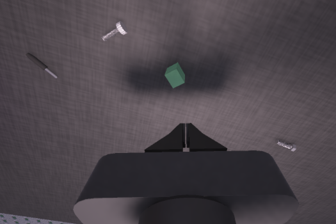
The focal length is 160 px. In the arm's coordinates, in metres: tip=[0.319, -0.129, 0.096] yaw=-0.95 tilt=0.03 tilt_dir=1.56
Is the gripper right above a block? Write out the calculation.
Block: at (174, 75)
Spot straight below the gripper: (186, 87)
Error right in the picture ≈ -0.015 m
Error up in the picture ≈ 0.029 m
Picture right, in the arm's axes = (cos(yaw), sin(yaw)) = (cos(-0.95), sin(-0.95)) = (0.582, -0.813)
Picture up, in the arm's axes = (-sin(yaw), cos(yaw)) = (0.813, 0.582)
Move = error right * picture right + error up * picture up = -0.015 * (0.582, -0.813) + 0.029 * (0.813, 0.582) = (0.015, 0.029) m
New position = tip + move = (0.319, -0.129) + (0.015, 0.029) = (0.334, -0.100) m
Distance to move = sqrt(0.015^2 + 0.029^2) = 0.033 m
Lined up (within 0.02 m)? 0.033 >= 0.02, so no
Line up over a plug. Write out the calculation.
Plug: at (40, 64)
Spot straight below the gripper: (186, 87)
Error right in the picture ≈ -0.204 m
Error up in the picture ≈ 0.039 m
Picture right, in the arm's axes = (cos(yaw), sin(yaw)) = (cos(-0.95), sin(-0.95)) = (0.582, -0.813)
Picture up, in the arm's axes = (-sin(yaw), cos(yaw)) = (0.813, 0.582)
Move = error right * picture right + error up * picture up = -0.204 * (0.582, -0.813) + 0.039 * (0.813, 0.582) = (-0.087, 0.189) m
New position = tip + move = (0.319, -0.129) + (-0.087, 0.189) = (0.232, 0.060) m
Distance to move = sqrt((-0.087)^2 + 0.189^2) = 0.208 m
Lined up already (within 0.02 m)? 0.208 >= 0.02, so no
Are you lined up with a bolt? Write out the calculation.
Bolt: at (116, 31)
Spot straight below the gripper: (186, 87)
Error right in the picture ≈ -0.086 m
Error up in the picture ≈ 0.080 m
Picture right, in the arm's axes = (cos(yaw), sin(yaw)) = (cos(-0.95), sin(-0.95)) = (0.582, -0.813)
Picture up, in the arm's axes = (-sin(yaw), cos(yaw)) = (0.813, 0.582)
Move = error right * picture right + error up * picture up = -0.086 * (0.582, -0.813) + 0.080 * (0.813, 0.582) = (0.015, 0.116) m
New position = tip + move = (0.319, -0.129) + (0.015, 0.116) = (0.334, -0.013) m
Distance to move = sqrt(0.015^2 + 0.116^2) = 0.117 m
Lined up (within 0.02 m)? 0.117 >= 0.02, so no
